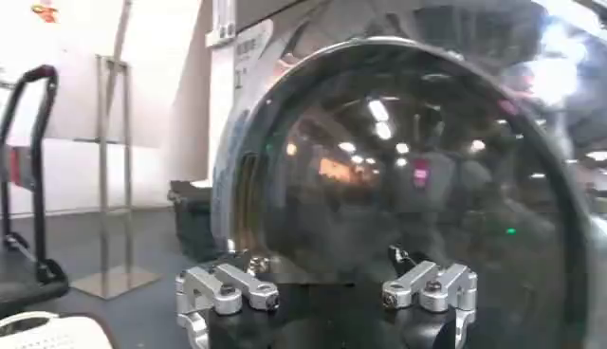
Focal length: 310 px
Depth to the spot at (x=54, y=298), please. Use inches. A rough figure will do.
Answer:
Depth: 39 in.
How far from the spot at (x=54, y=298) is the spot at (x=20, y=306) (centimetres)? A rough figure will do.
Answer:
11 cm or so.
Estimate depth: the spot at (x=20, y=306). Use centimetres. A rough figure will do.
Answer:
90 cm.
